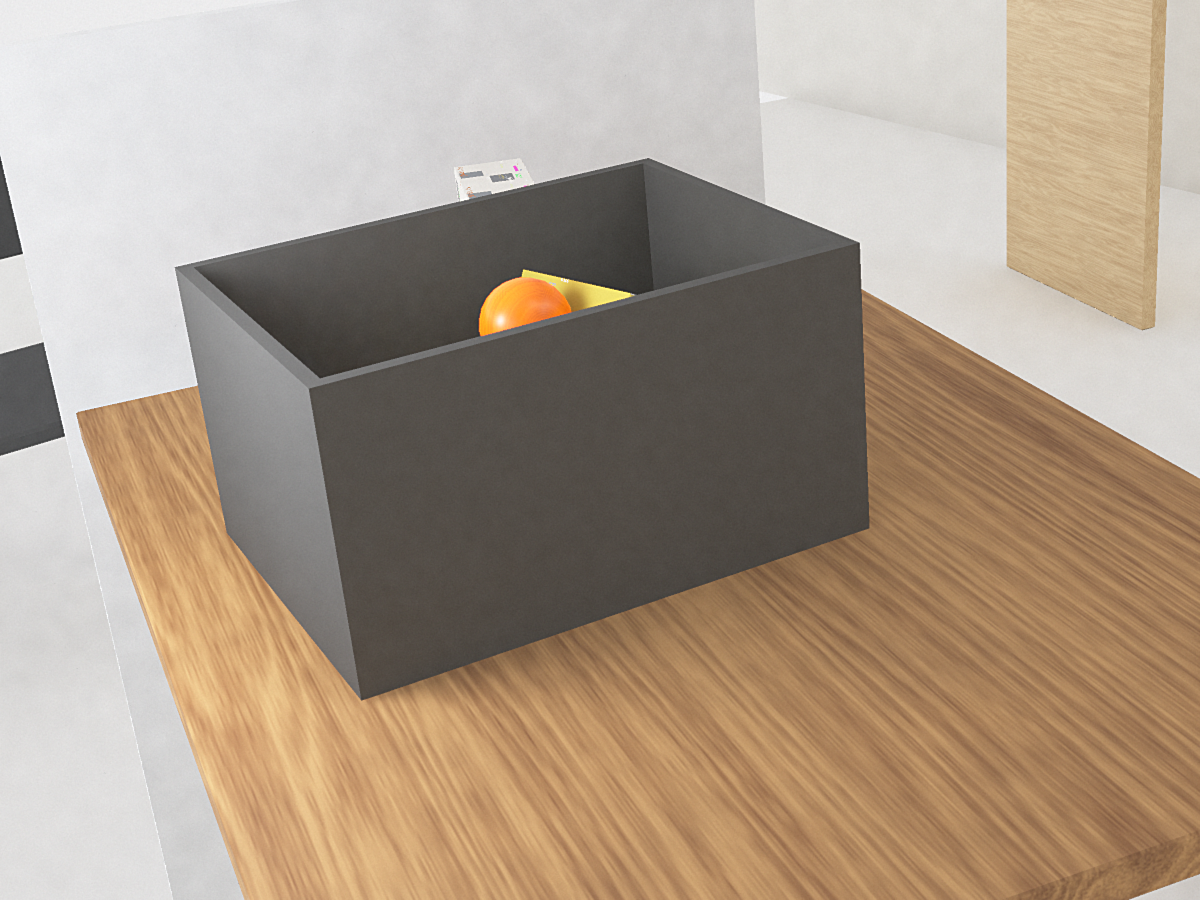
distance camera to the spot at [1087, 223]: 4.25 meters
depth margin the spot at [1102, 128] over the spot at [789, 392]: 2.85 meters
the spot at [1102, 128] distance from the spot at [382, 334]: 3.06 meters
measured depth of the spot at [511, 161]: 1.60 meters
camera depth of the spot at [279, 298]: 1.37 meters
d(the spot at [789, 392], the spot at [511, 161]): 0.45 meters
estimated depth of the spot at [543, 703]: 1.16 meters
